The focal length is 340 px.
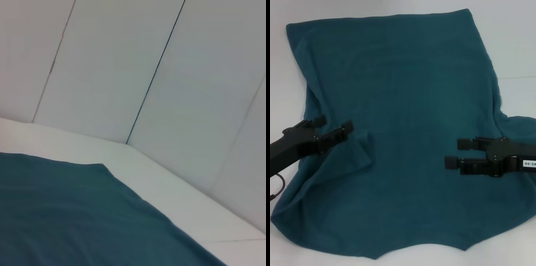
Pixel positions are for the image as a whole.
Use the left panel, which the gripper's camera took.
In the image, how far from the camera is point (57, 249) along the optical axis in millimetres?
409

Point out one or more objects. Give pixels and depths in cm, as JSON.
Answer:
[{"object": "shirt", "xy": [43, 216], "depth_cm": 47.3}, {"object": "panelled wall", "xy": [182, 71], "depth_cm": 114.6}, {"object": "table", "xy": [182, 194], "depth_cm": 89.1}]

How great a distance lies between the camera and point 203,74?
1086 millimetres

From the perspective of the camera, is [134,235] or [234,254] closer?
[134,235]

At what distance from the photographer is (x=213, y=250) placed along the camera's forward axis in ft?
2.003

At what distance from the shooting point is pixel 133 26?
1.088 m

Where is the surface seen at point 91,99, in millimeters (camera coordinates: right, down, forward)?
(-135, -108, 1086)

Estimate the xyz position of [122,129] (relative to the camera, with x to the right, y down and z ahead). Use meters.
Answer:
(-0.039, -0.011, 1.223)

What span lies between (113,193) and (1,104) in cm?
43.9

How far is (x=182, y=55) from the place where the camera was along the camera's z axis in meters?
1.155

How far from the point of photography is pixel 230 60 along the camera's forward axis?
1.026 m

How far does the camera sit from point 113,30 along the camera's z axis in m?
1.046

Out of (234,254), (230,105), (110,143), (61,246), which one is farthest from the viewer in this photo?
(110,143)

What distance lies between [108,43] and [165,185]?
1.555ft

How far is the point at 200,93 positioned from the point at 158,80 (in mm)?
188

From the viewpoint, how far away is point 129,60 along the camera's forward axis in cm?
112.8

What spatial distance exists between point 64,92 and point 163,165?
0.401 m

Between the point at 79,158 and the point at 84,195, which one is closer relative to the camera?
the point at 84,195
